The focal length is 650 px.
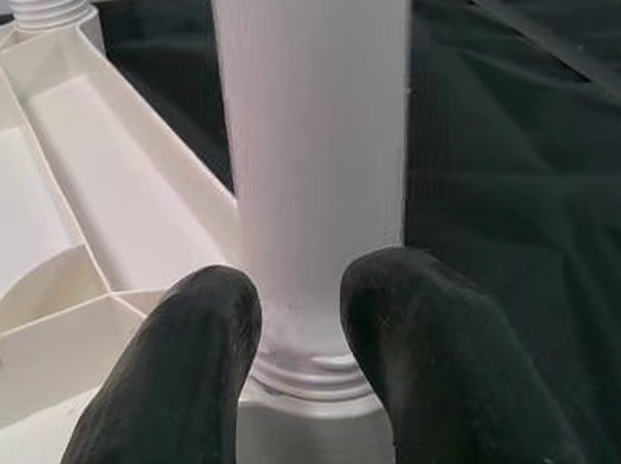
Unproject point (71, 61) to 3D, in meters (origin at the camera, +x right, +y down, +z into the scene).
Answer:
(-0.137, -0.098, 0.357)

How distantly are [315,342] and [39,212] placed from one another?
17.4 cm

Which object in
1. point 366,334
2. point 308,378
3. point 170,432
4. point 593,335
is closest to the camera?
point 170,432

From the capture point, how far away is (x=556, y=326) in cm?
21.4

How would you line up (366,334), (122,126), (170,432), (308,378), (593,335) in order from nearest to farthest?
1. (170,432)
2. (366,334)
3. (308,378)
4. (593,335)
5. (122,126)

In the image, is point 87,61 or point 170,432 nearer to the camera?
point 170,432

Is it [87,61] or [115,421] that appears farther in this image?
[87,61]

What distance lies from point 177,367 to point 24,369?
11.5cm

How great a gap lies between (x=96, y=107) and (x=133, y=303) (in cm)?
19.7

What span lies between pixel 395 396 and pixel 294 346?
6.0 centimetres

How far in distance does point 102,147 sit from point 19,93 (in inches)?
3.42

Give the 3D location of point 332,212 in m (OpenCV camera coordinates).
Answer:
(0.004, -0.004, 0.129)

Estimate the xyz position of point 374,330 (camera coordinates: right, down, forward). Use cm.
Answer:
(0.8, 1.3, 9.0)

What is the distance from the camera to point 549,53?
0.40m

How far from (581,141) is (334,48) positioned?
230 mm

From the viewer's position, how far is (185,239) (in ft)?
0.77

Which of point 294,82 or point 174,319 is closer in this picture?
point 174,319

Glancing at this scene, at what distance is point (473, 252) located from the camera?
24.5 cm

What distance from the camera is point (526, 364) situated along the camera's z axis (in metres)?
0.07

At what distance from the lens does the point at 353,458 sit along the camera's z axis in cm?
15.4

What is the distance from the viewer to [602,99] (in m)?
0.34

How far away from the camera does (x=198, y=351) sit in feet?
0.23

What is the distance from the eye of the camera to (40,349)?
0.16 meters
